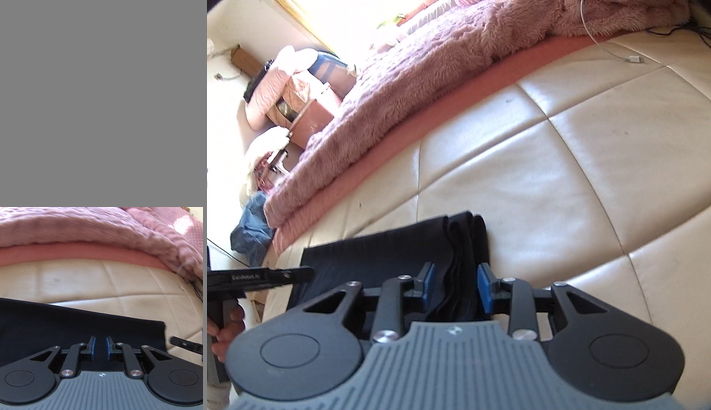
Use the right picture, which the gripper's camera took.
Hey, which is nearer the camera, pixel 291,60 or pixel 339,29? pixel 291,60
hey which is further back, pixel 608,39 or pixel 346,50 pixel 346,50
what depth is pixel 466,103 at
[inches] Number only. 14.7
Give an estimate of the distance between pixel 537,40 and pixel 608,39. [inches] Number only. 5.5
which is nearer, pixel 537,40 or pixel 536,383 pixel 536,383
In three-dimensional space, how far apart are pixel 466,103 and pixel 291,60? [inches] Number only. 76.7
